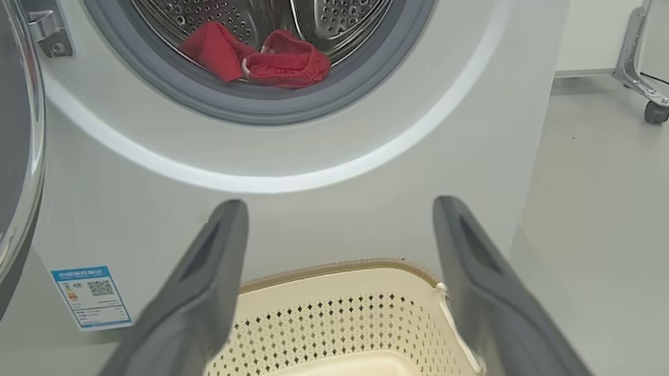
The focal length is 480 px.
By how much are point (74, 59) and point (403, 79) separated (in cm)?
30.5

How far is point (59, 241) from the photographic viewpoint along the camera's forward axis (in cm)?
51.8

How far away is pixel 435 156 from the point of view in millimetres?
500

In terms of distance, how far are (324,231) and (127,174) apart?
21.9cm

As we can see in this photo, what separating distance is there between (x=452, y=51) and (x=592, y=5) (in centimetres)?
83.4

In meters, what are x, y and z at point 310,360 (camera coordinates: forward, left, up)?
(0.567, 0.027, -0.202)

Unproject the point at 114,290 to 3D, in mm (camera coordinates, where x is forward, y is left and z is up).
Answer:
(565, 260, -121)

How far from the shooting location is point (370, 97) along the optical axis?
469 mm

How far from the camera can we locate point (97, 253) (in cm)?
53.3

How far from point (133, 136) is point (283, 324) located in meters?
0.258

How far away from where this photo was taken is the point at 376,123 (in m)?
0.487

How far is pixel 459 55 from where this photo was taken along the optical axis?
449mm

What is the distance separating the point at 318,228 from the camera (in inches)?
21.48

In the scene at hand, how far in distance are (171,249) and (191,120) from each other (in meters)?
0.159

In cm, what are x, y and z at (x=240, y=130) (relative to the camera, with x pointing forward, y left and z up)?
(47.6, 9.4, 5.9)

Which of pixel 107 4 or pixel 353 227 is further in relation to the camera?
pixel 353 227

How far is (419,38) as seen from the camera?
438 millimetres

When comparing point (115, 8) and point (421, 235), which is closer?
point (115, 8)

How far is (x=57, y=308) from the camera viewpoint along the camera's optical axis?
0.579m

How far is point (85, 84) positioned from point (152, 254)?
0.206 m
